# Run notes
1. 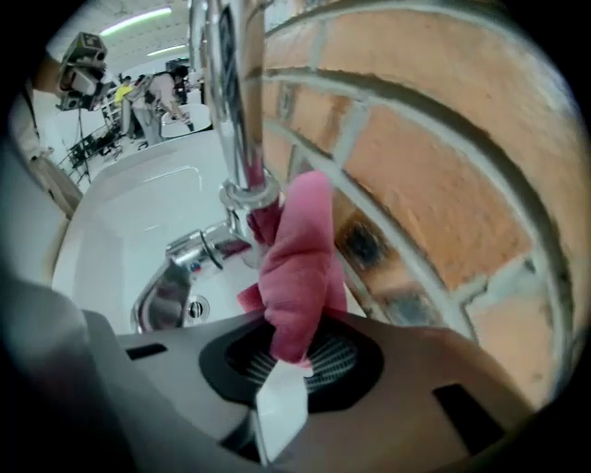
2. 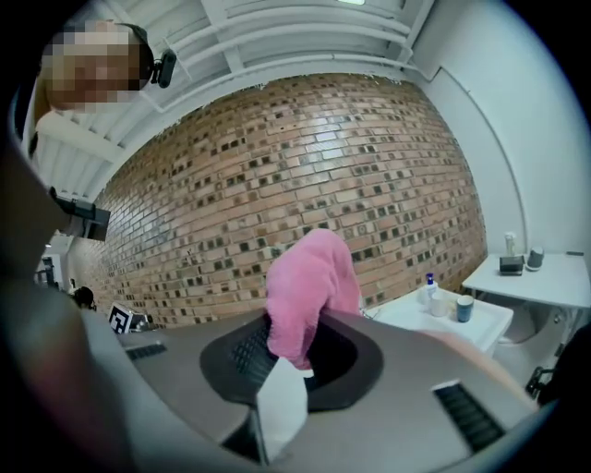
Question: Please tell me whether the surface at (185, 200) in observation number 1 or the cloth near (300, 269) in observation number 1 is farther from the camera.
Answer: The surface at (185, 200) in observation number 1

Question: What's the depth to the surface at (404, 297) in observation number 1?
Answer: 77mm

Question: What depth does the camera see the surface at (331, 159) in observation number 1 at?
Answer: 97mm

